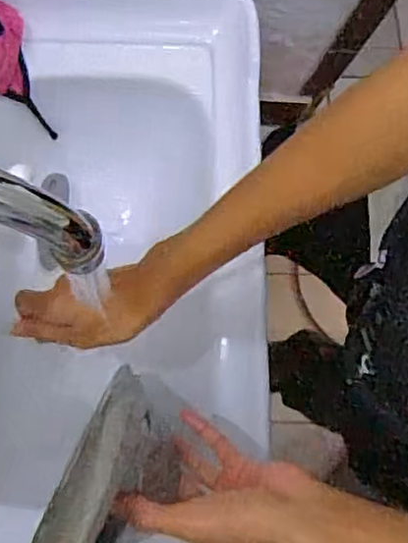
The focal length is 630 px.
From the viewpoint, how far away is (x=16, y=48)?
0.62 m

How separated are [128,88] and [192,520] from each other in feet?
1.46

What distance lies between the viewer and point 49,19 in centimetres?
63.5

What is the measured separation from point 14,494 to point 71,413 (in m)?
0.11

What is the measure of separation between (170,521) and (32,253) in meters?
0.40

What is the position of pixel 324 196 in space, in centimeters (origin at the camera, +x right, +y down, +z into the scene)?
(7.5, -4.8, 39.7)

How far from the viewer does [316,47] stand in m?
1.13

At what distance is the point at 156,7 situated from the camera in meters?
0.64

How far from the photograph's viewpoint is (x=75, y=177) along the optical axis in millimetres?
740

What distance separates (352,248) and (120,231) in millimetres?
325

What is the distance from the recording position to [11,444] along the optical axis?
0.65 metres

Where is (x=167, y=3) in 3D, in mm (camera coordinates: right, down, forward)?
(-38, -288, 637)

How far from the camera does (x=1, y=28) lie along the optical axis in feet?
1.97

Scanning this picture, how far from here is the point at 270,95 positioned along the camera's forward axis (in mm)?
1346

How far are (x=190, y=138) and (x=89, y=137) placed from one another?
118 millimetres

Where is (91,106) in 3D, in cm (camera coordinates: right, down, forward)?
(-12.8, -19.0, 68.9)

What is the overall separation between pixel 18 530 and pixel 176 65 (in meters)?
0.48

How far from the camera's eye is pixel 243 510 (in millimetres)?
438
